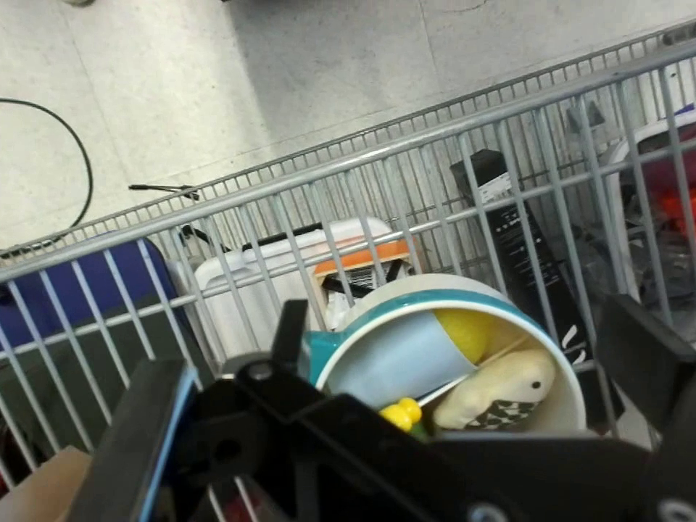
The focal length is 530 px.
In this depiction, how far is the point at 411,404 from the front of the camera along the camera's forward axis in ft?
0.83

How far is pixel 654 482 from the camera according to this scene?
75mm

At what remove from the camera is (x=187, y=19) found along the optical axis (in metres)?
0.96

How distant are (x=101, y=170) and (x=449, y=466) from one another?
1.10 m

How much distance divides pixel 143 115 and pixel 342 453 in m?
1.05

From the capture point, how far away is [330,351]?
9.70 inches

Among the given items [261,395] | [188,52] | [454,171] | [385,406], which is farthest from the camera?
[188,52]

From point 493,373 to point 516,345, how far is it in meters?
0.02

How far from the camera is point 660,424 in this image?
5.17 inches

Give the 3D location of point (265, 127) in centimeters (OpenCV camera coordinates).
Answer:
(-15.3, -24.8, 99.4)

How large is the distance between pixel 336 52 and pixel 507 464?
3.134 ft

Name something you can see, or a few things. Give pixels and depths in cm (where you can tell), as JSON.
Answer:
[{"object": "teal band", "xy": [438, 296]}, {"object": "pale blue cup", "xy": [397, 362], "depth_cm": 25.4}]

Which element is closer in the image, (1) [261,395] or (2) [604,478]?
(2) [604,478]

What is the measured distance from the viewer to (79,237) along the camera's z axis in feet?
3.51

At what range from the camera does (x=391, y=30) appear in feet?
3.07

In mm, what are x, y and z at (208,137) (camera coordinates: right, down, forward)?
(-262, -233, 1008)

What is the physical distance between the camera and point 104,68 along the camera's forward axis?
99.8cm

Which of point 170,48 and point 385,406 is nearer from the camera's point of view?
point 385,406
